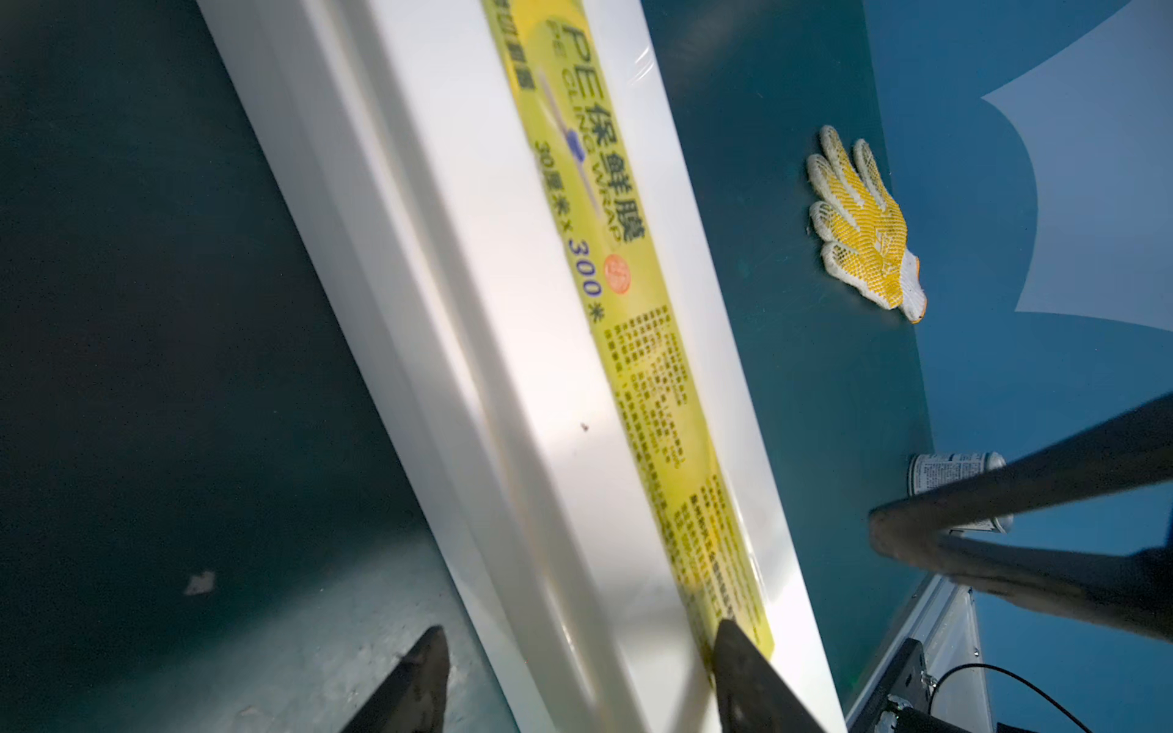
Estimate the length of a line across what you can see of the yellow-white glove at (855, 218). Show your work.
Physical size ≈ 16.7 cm
Opposite edges: (823, 127), (888, 308)
Apparent size = √((888 - 823)² + (308 - 127)²) = 192 px
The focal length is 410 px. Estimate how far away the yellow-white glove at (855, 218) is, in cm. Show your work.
Depth = focal length · physical size / apparent size = 410 · 16.7 / 192 = 35.7 cm
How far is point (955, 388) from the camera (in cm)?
47.1
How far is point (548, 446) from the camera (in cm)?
7.0
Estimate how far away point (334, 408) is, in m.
0.137
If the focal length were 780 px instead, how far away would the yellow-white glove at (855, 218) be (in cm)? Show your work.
Depth = focal length · physical size / apparent size = 780 · 16.7 / 192 = 67.8 cm
